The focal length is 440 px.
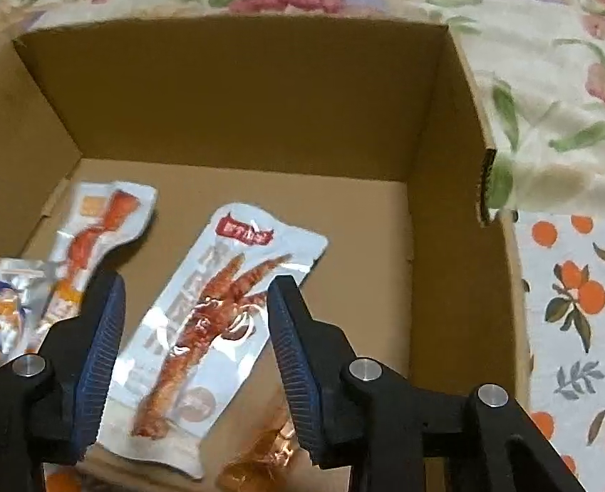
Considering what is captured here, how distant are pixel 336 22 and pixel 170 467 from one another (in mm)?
257

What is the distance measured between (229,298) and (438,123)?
0.153 metres

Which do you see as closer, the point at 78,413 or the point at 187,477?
the point at 78,413

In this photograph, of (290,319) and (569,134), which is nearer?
(290,319)

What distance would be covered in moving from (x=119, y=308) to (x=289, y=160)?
22.1 cm

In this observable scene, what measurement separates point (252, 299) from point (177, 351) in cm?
5.0

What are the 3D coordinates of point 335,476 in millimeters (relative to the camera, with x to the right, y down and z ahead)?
(23, 116, 200)

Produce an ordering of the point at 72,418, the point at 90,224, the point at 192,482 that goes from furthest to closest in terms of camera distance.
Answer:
1. the point at 90,224
2. the point at 192,482
3. the point at 72,418

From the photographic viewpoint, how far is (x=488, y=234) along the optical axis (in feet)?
0.490

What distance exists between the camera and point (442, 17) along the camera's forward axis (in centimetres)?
53.1

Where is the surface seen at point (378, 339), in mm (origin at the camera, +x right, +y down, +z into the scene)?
(45, 53, 246)

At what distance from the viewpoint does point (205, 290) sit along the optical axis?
0.246 meters

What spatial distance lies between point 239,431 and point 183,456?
0.103ft

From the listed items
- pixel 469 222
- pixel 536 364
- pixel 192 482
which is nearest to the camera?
pixel 469 222

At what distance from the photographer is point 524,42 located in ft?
1.594

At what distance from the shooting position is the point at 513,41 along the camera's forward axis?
489 millimetres

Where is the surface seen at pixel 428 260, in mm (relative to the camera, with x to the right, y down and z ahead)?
(70, 10, 235)

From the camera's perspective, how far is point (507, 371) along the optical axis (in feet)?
0.373

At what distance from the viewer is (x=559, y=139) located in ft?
1.238

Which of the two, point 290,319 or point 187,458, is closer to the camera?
point 290,319

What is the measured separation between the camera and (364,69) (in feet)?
0.812

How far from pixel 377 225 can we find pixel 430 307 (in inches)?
3.58

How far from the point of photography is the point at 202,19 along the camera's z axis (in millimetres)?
232
